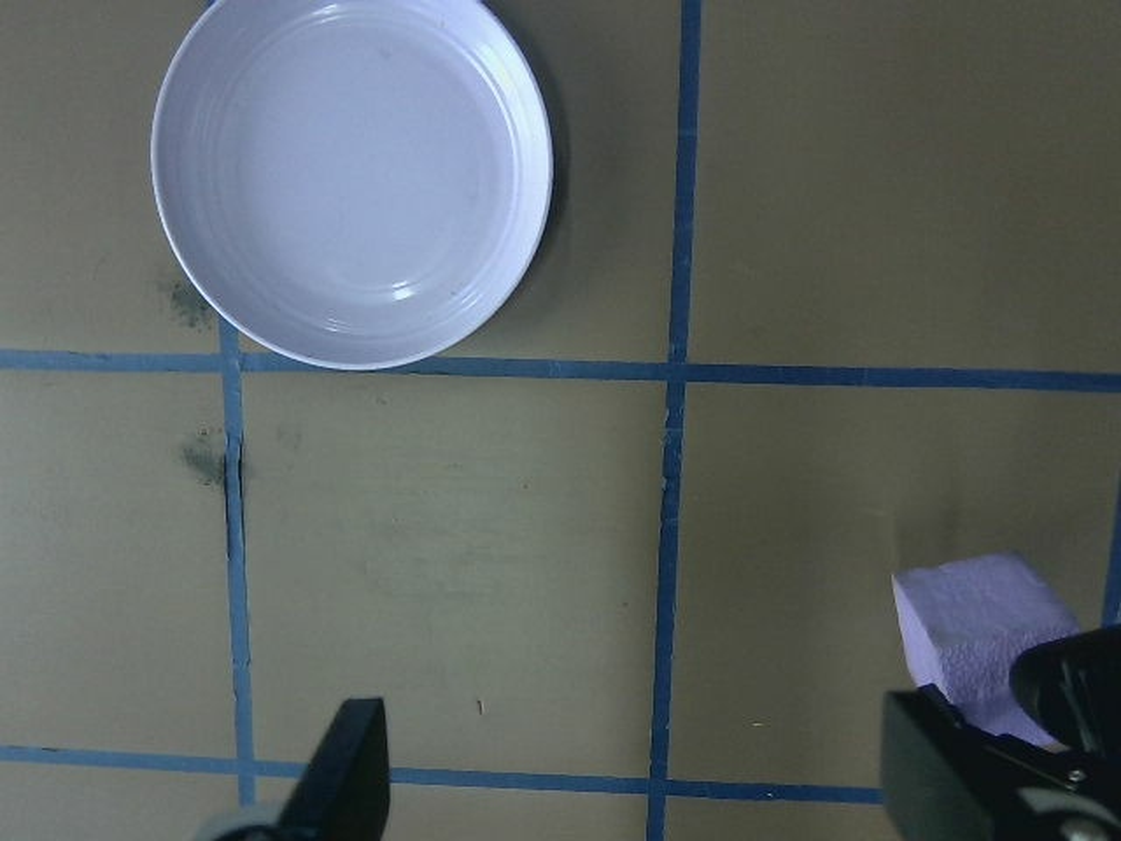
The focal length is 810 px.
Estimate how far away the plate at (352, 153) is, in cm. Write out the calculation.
Real span ≈ 19.6 cm
Edges: (155, 184), (550, 184)
Span in the image = 550 - 155 = 395 px
Depth = focal length × real span / span in the image = 810 × 19.6 / 395 = 40.2 cm
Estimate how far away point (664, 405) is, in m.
0.430
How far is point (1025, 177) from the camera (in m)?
0.404
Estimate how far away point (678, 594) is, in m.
0.445
